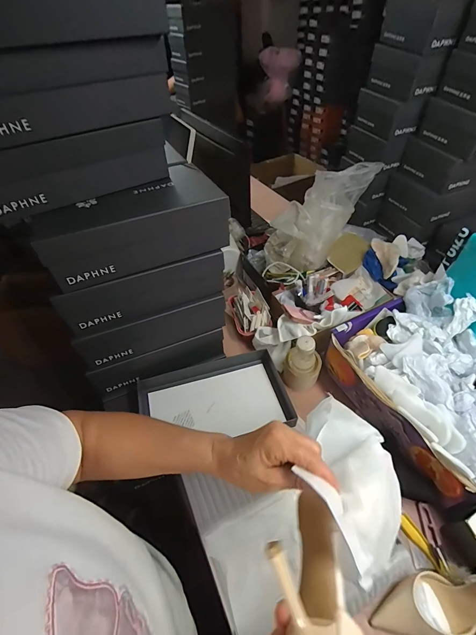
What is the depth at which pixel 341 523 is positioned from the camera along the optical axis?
27.7cm

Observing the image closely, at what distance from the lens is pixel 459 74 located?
76.7cm

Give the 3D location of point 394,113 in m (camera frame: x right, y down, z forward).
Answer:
(0.444, -0.578, 0.870)

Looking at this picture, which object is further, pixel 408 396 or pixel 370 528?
pixel 408 396

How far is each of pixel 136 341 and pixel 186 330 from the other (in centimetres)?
10.4

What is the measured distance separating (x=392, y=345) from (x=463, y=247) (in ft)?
0.86

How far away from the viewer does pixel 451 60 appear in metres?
0.77

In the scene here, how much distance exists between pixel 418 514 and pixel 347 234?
2.486 ft

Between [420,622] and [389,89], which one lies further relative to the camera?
[389,89]

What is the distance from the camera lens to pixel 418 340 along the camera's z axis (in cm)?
68.0

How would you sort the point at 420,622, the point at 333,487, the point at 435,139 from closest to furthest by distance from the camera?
the point at 333,487 → the point at 420,622 → the point at 435,139

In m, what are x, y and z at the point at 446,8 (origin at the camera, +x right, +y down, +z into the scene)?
(0.477, -0.708, 0.704)

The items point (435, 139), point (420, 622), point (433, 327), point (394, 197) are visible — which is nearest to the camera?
point (420, 622)

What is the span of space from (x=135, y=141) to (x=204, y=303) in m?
0.30

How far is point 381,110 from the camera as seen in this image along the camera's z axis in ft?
2.99

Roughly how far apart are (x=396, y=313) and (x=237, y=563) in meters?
0.62

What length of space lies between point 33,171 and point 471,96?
990 mm

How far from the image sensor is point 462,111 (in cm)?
78.9

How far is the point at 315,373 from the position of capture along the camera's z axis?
0.74 meters

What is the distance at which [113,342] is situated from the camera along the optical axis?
0.59 metres

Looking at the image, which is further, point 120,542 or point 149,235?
point 149,235

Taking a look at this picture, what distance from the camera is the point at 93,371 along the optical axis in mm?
618

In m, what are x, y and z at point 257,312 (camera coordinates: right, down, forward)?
(0.055, -0.014, 0.860)
